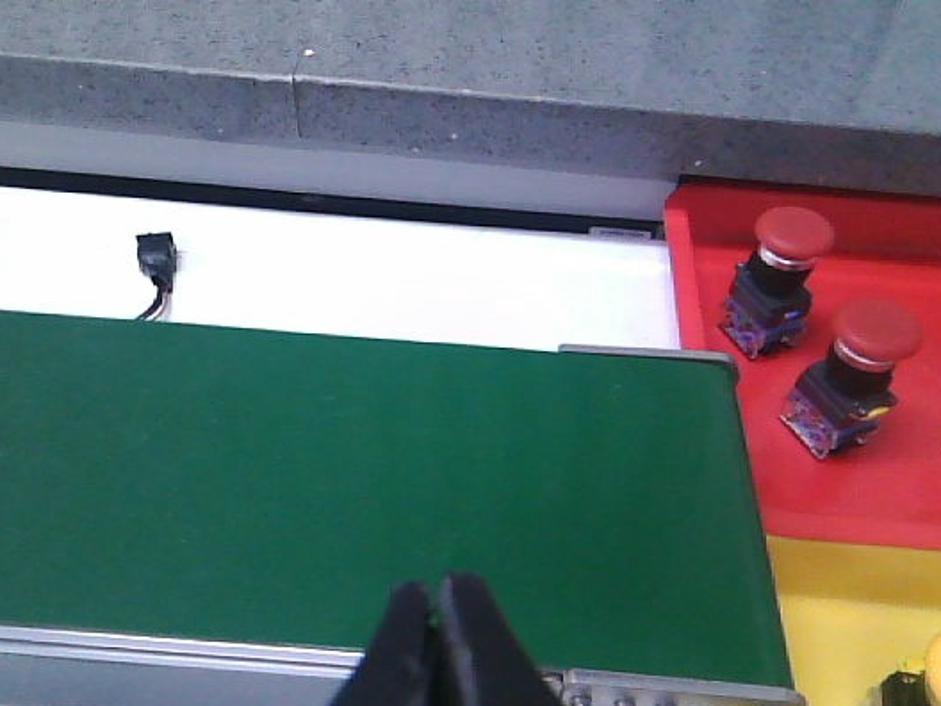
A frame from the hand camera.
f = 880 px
[request] For the dark red mushroom-head push button near 769,298, is its width over 0.09 metres?
[reply] no
[request] What's the camera depth reading for the red plastic tray near 931,254? A rough figure will do.
[reply] about 0.53 metres
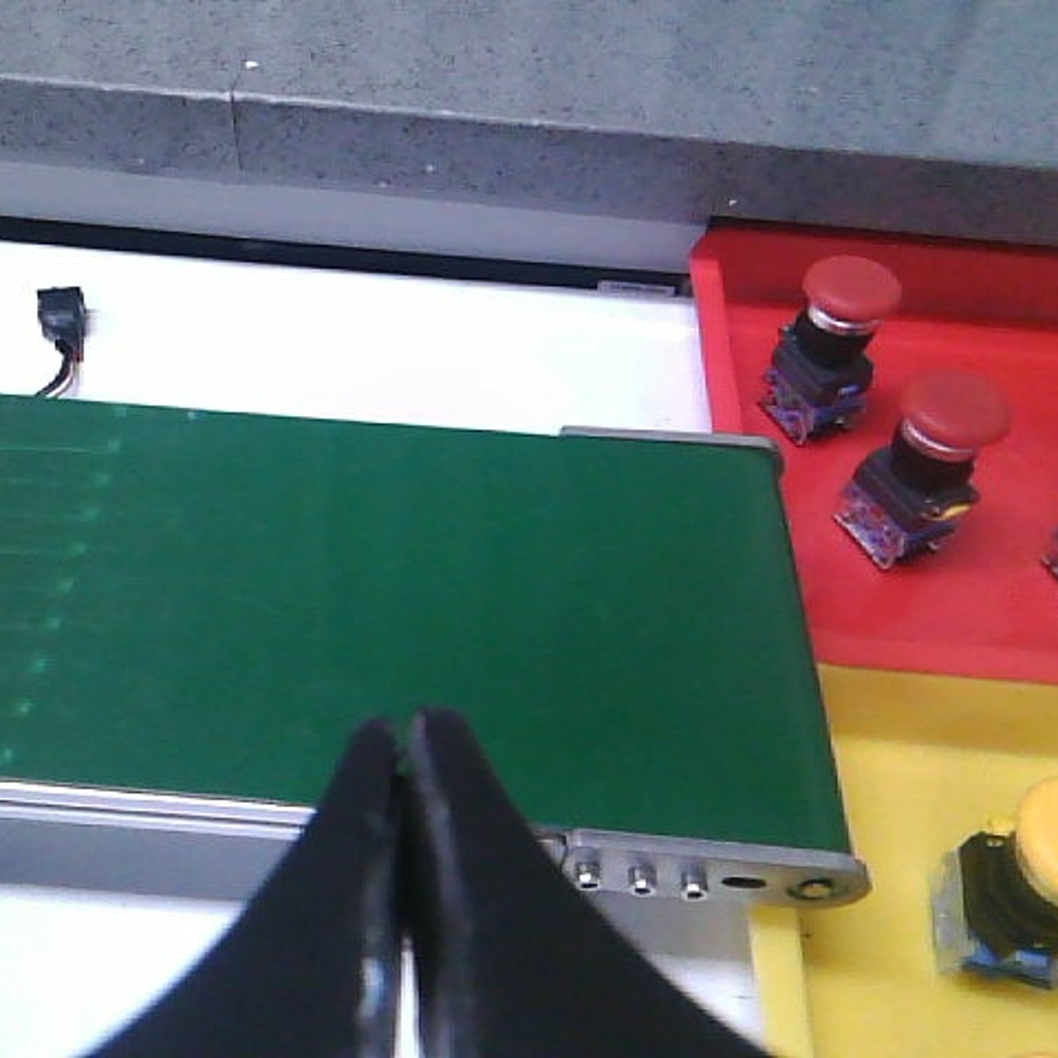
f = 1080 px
[request] What's the camera depth reading for the yellow tray near 940,750? A rough figure will do.
[reply] about 0.38 metres
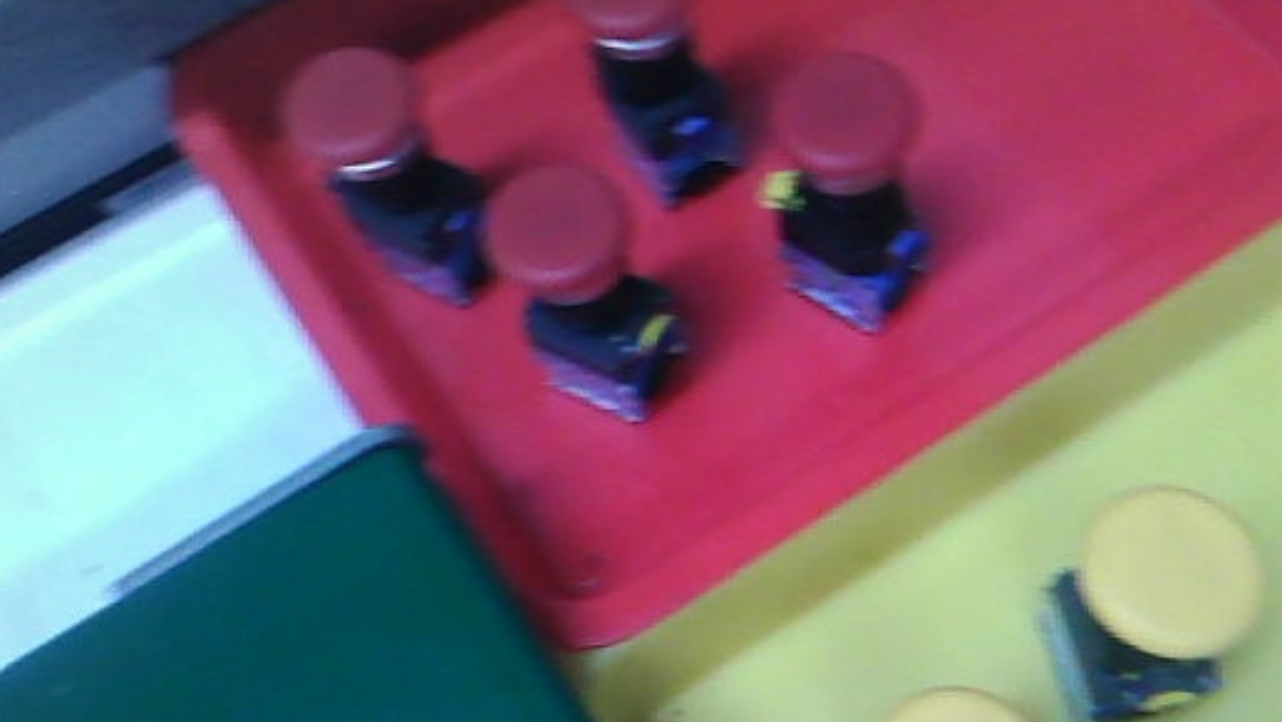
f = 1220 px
[request] What's the camera depth reading for the red plastic tray near 1134,107? A rough figure will do.
[reply] about 0.40 metres
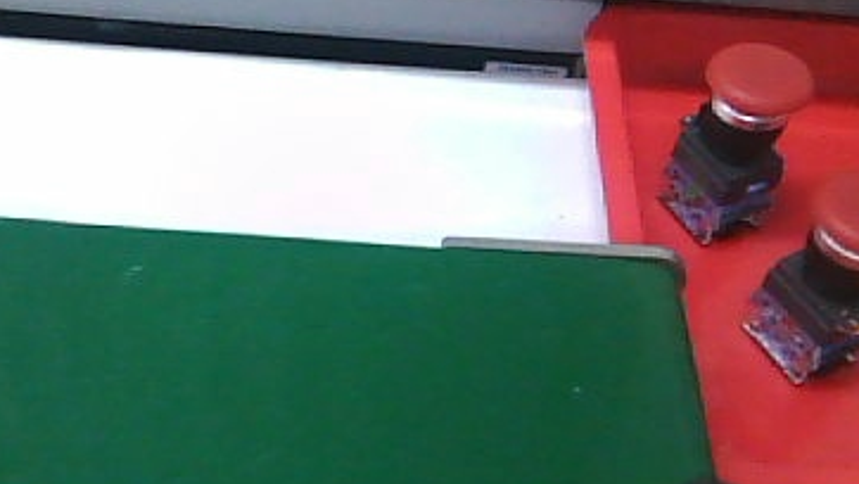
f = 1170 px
[request] What's the camera depth reading for the red button cap near 760,79? A rough figure will do.
[reply] about 0.43 metres
